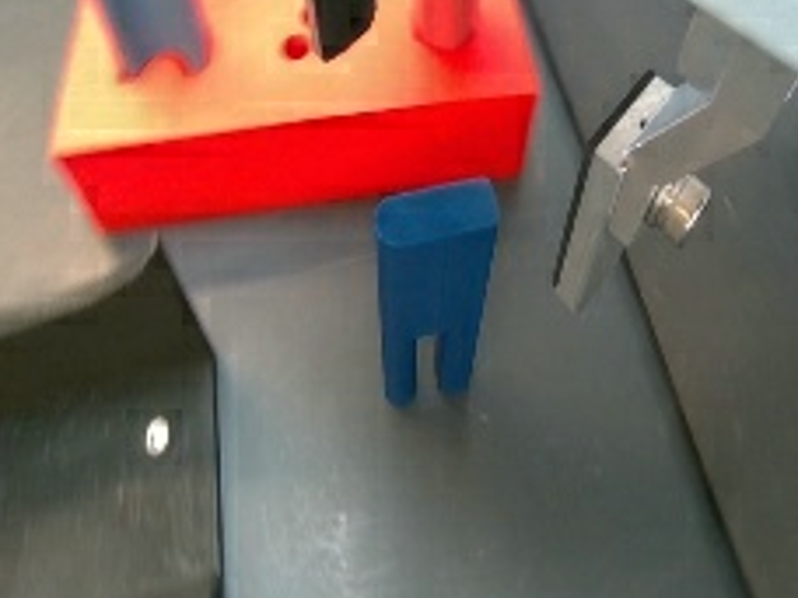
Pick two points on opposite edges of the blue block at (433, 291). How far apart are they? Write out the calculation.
Real size ≈ 3.7 cm
Edges: (379, 294), (484, 290)
Size in the image = √((484 − 379)² + (294 − 290)²) = 105 px
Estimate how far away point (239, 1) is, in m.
0.289
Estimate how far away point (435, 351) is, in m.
0.241
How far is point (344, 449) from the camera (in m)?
0.241
